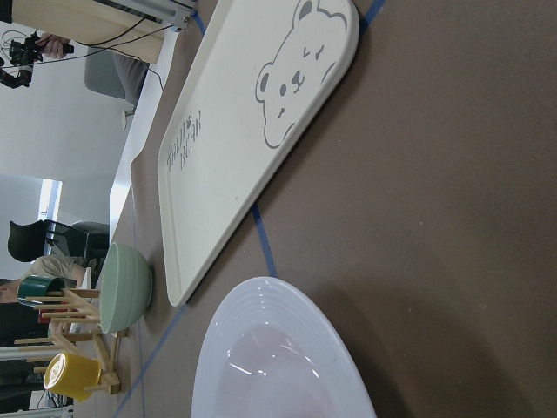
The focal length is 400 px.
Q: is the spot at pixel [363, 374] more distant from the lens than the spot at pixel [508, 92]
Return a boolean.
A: true
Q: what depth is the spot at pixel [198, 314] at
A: ~16.9 in
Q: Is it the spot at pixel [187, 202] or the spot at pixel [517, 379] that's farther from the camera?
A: the spot at pixel [187, 202]
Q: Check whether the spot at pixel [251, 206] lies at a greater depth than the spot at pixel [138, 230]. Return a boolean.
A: false
